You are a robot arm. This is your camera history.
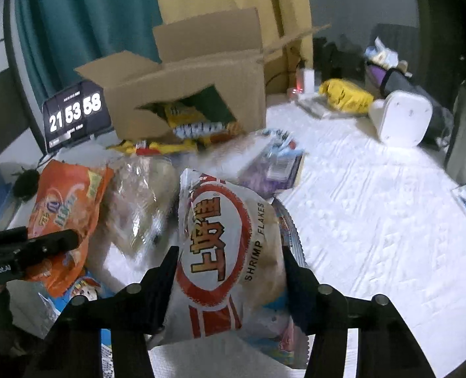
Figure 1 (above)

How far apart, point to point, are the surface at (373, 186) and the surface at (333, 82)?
roughly 22.7 cm
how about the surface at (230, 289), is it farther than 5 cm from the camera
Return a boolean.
true
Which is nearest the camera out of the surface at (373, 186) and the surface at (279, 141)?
the surface at (373, 186)
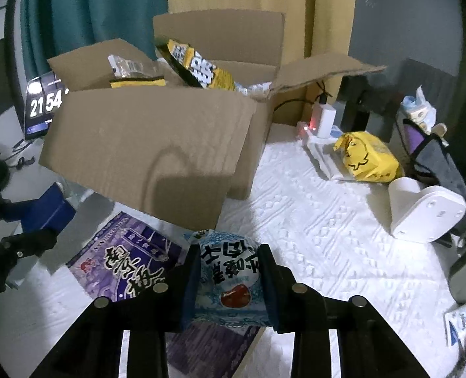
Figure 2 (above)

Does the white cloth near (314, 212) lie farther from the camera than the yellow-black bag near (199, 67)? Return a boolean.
true
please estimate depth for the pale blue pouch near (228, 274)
roughly 9.6 cm
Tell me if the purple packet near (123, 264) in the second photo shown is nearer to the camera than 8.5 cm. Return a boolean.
false
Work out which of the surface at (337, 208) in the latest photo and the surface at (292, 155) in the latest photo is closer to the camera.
the surface at (337, 208) in the latest photo
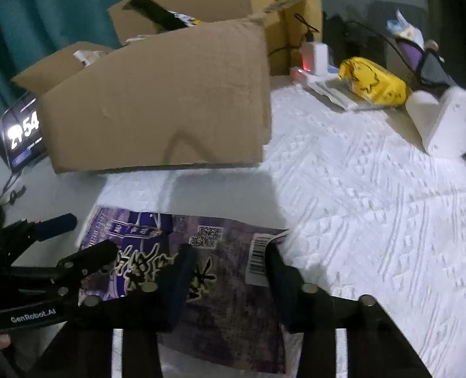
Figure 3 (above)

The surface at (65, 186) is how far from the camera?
roughly 22.6 cm
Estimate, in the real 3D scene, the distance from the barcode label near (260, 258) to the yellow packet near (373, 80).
roughly 23.8 cm
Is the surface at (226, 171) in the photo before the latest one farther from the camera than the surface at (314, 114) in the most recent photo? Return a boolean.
false
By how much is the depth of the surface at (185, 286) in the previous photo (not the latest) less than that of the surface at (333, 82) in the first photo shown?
23.4 cm
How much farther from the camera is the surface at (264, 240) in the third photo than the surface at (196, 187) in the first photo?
2.4 cm
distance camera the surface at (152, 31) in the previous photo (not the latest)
roughly 34.4 cm
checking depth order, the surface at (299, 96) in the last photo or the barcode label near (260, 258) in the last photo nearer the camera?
the barcode label near (260, 258) in the last photo
